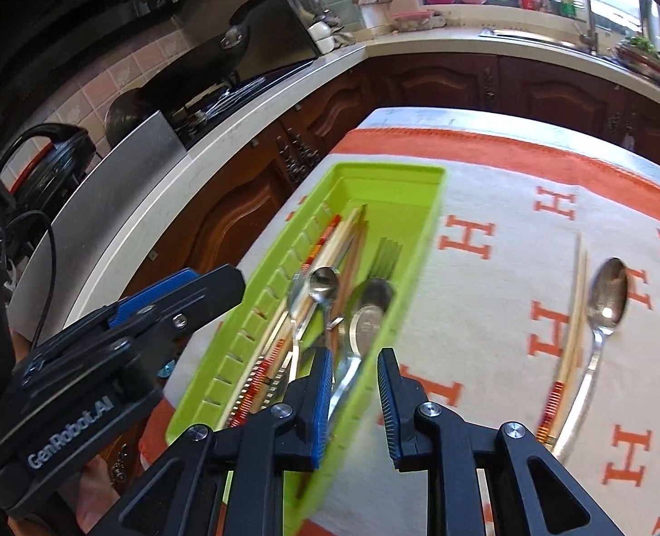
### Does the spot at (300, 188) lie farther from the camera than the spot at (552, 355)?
Yes.

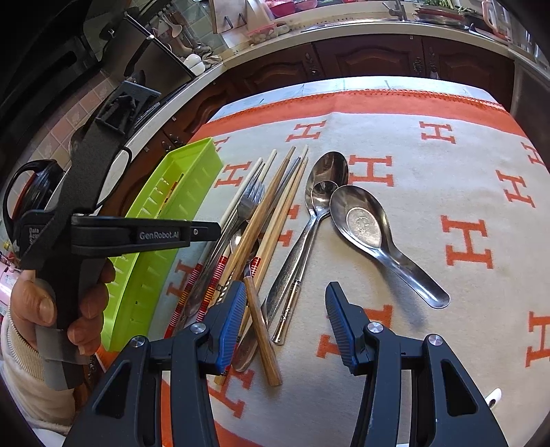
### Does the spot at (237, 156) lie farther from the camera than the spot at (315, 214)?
Yes.

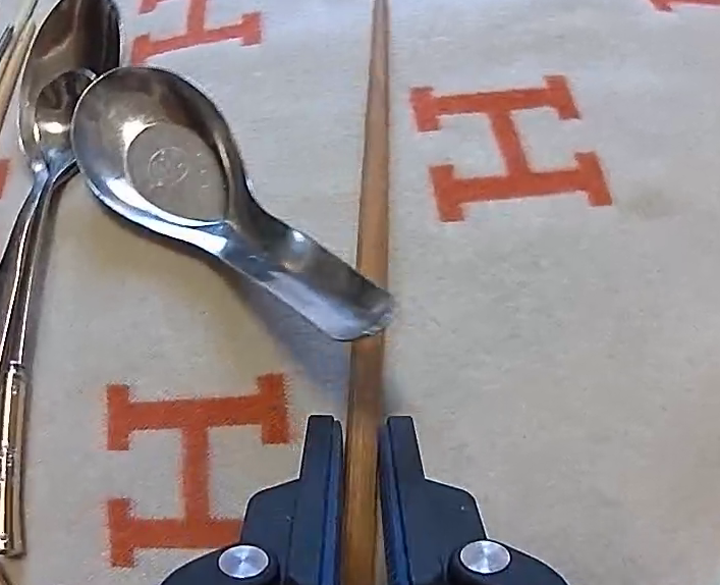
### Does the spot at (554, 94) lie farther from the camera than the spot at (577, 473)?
Yes.

